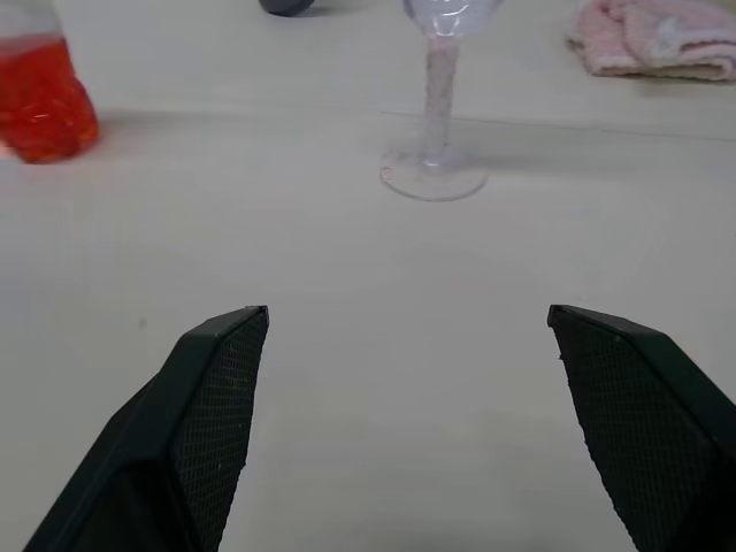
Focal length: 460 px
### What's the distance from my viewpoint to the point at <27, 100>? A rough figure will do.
30 centimetres.

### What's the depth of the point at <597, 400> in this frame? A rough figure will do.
8 centimetres.

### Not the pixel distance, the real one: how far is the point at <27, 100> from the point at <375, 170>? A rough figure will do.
24 centimetres.

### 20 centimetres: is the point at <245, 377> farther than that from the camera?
No.

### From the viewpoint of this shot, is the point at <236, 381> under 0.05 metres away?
No.

